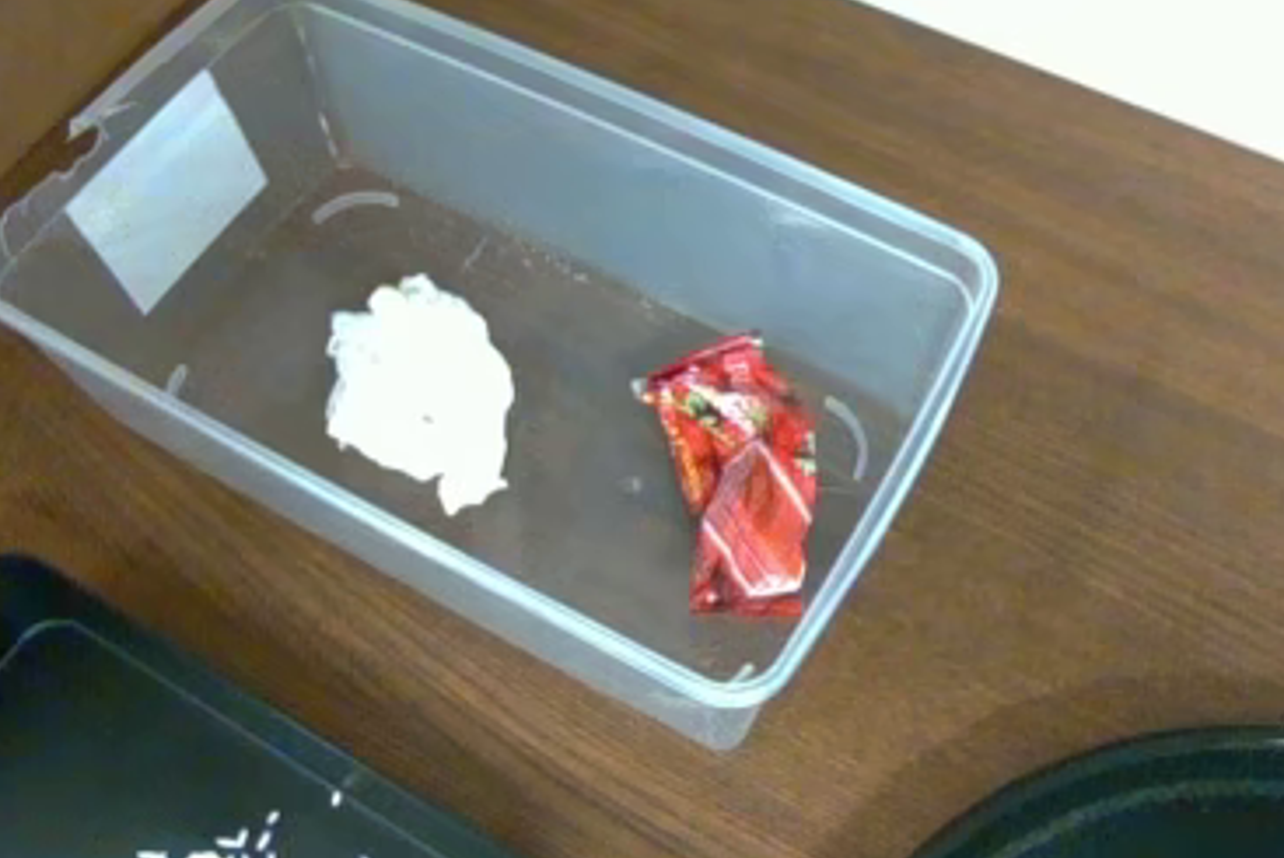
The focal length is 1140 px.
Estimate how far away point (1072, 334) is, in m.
0.486
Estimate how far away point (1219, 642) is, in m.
0.425
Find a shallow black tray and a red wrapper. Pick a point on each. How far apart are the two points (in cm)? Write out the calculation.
Shallow black tray: pixel (33, 751), depth ≈ 40.0 cm
Red wrapper: pixel (725, 400), depth ≈ 43.0 cm
Offset across the image ≈ 27.7 cm
Depth offset = 43.0 - 40.0 = 3.0 cm
Straight-line distance = sqrt(offset across the image^2 + depth offset^2) = sqrt(27.7^2 + 3.0^2) = 27.9 cm
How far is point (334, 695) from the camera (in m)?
0.416
